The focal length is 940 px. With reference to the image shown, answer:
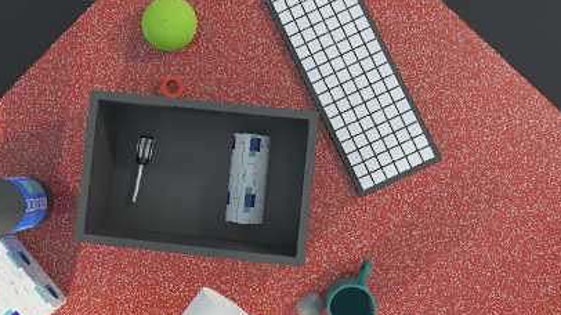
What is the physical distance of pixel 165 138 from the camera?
137.6 centimetres

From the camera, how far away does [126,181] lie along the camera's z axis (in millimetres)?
1376

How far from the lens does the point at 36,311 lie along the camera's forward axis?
129.9 centimetres

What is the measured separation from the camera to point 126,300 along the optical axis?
1378 mm

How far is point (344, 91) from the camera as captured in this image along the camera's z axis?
136.3 centimetres

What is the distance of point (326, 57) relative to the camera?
1364mm

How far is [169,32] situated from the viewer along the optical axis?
130.9 cm
